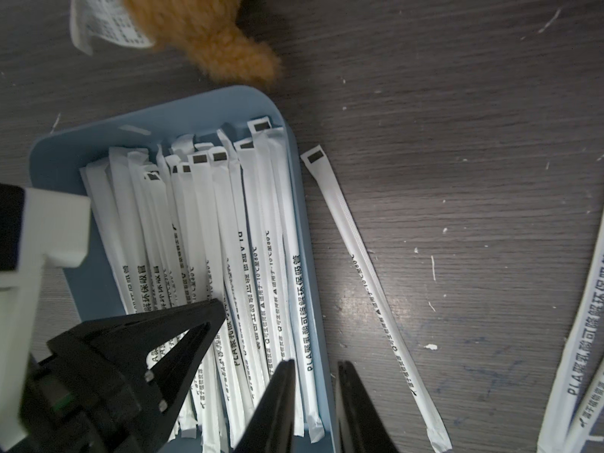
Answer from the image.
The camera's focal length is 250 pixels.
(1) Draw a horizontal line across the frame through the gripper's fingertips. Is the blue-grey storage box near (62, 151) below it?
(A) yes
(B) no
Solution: B
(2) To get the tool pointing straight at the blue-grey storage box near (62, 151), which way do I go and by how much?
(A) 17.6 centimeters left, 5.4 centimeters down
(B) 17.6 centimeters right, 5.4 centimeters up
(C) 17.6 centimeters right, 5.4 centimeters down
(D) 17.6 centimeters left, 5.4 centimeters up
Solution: D
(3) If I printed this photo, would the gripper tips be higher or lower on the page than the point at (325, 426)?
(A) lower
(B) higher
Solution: B
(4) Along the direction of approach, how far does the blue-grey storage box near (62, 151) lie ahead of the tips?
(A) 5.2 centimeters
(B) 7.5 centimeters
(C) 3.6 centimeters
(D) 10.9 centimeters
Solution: D
